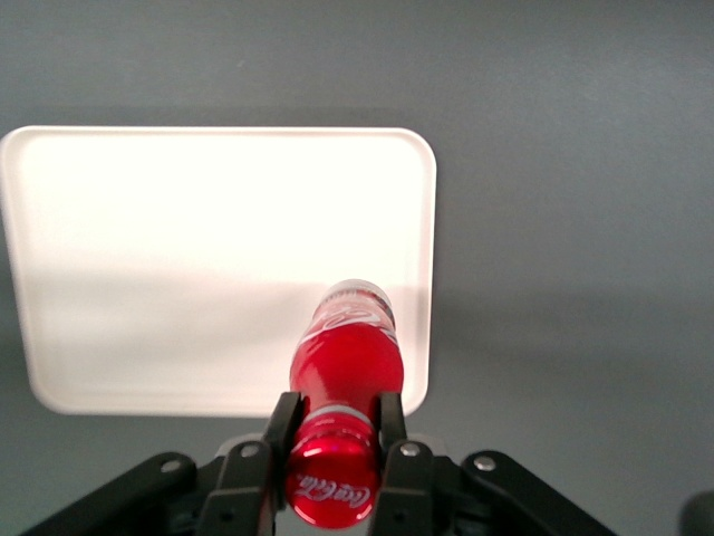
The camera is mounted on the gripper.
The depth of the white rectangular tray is 39.1 centimetres.
